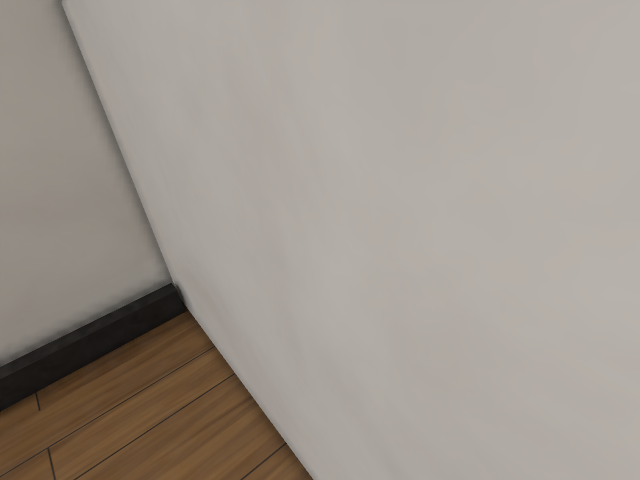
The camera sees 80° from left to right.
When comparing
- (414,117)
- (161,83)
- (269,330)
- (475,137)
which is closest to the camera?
(475,137)

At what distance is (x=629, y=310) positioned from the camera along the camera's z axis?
144 mm

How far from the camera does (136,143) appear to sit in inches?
28.01

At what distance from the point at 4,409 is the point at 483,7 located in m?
1.214

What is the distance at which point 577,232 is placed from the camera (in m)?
0.147

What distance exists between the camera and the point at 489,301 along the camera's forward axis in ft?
0.646

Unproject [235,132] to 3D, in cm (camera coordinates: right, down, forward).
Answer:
(-7.8, -9.9, 35.1)

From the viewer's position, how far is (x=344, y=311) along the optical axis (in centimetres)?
33.2

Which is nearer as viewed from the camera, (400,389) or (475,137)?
(475,137)

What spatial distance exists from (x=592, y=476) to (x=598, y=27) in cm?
20.6

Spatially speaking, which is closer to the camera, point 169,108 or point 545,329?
point 545,329

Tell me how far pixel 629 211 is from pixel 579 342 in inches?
2.58

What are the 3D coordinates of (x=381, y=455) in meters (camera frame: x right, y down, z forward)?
(0.065, 0.229, 0.408)

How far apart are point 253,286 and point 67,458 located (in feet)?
2.178

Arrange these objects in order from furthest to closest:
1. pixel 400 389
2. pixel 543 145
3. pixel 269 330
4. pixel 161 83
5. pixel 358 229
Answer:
pixel 269 330 > pixel 161 83 > pixel 400 389 > pixel 358 229 > pixel 543 145

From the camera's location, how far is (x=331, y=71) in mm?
217

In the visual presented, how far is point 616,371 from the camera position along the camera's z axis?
159 millimetres

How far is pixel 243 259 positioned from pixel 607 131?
42.3 centimetres

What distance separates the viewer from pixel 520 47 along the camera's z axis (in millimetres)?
135

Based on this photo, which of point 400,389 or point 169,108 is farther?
point 169,108

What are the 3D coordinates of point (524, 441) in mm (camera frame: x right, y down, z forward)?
(118, 116, 221)

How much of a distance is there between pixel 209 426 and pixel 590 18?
0.928 meters

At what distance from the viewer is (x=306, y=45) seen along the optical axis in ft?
0.735
